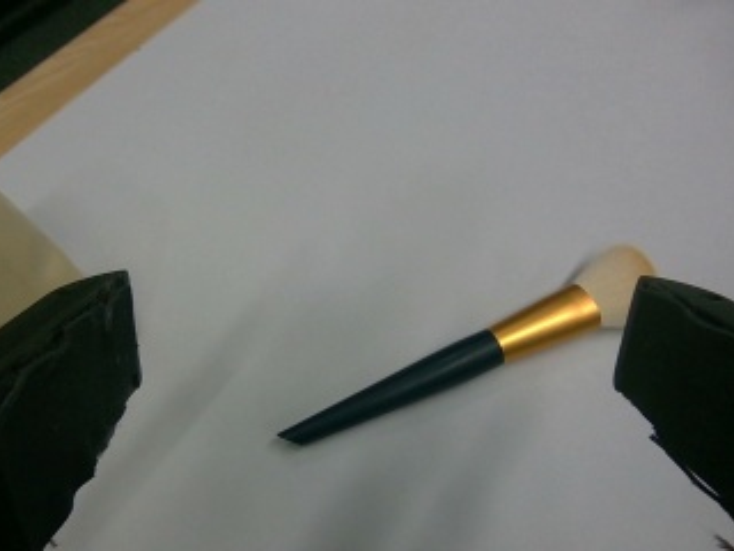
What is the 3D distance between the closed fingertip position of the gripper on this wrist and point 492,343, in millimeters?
114

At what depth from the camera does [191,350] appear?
235 mm

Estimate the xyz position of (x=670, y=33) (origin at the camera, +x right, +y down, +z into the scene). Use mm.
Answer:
(193, -155, 331)

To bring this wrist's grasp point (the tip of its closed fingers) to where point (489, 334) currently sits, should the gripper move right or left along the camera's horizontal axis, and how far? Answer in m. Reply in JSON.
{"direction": "right", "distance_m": 0.051}

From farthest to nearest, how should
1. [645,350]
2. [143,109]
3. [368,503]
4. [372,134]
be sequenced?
[143,109]
[372,134]
[368,503]
[645,350]

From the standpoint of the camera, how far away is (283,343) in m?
0.235

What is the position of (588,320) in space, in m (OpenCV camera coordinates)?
(0.093, 0.019, 0.217)

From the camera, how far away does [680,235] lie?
25.4 cm

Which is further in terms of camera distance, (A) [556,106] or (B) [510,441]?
(A) [556,106]

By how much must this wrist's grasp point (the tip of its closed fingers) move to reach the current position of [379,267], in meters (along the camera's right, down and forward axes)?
(0.005, -0.012, 0.139)

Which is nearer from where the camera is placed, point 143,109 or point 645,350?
point 645,350

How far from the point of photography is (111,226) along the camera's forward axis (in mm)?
276

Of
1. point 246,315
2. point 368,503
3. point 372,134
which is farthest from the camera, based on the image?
point 372,134

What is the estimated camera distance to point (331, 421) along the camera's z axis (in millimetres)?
206

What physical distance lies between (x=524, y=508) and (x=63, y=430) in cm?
18.0

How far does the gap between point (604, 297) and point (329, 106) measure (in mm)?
196

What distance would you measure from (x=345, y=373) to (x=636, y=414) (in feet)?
0.400

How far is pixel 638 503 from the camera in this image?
0.195 meters

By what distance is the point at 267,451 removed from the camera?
210 mm

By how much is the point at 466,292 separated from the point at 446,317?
0.017m

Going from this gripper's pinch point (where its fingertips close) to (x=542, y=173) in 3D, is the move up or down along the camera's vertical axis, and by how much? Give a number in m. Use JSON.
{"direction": "up", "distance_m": 0.063}

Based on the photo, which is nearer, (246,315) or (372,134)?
(246,315)

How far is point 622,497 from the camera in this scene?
19.7cm

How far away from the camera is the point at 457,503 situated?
0.197 m

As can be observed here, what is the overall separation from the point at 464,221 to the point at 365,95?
11.4 cm

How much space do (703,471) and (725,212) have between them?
0.231 metres

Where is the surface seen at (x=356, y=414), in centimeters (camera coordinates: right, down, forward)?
(-0.5, 5.8, 20.7)
